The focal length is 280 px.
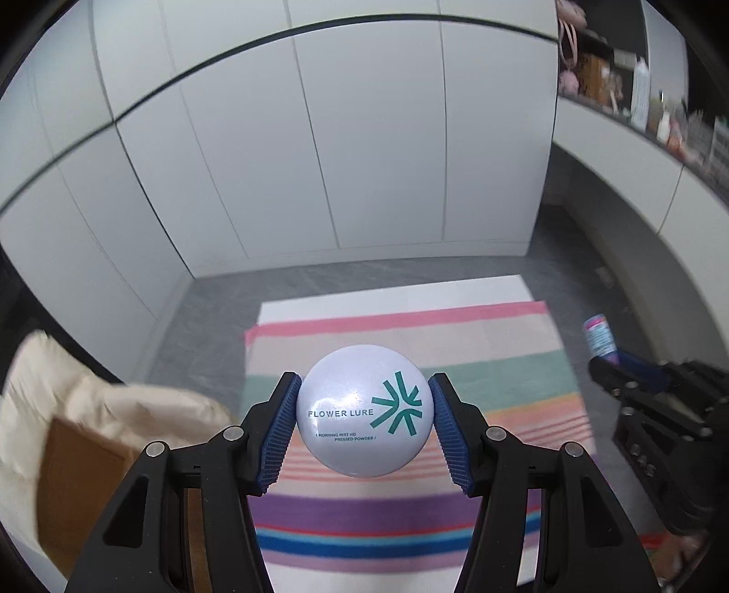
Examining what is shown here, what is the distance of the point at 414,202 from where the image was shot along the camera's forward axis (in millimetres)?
1047

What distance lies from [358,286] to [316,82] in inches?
32.67

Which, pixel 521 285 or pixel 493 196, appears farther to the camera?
pixel 493 196

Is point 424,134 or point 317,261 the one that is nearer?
point 424,134

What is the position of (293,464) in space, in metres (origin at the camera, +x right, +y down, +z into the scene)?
(-0.097, 0.220, 0.345)

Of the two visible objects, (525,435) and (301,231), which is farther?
(301,231)

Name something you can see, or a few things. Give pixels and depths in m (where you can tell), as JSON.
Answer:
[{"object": "striped cloth", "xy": [410, 515], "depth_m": 0.283}, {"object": "cream fabric bag", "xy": [91, 402]}, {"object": "white board", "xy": [396, 297], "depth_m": 0.521}, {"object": "small bottle", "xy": [600, 335], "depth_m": 0.144}, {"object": "round white compact", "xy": [364, 410], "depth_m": 0.103}, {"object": "grey floor", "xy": [210, 314], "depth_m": 1.207}]

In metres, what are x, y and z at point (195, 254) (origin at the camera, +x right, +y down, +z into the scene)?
(-0.889, -0.284, 1.285)

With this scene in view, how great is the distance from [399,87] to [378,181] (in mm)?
378

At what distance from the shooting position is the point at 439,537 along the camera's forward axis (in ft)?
0.84

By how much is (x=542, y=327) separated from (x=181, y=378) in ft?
4.12

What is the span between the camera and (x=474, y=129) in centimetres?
78.4

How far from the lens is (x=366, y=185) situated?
1002mm

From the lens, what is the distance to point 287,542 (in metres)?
0.27

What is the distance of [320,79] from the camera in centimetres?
68.6

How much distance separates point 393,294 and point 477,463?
1.523 feet

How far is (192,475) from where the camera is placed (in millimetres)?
60

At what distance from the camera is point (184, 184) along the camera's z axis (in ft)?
3.19
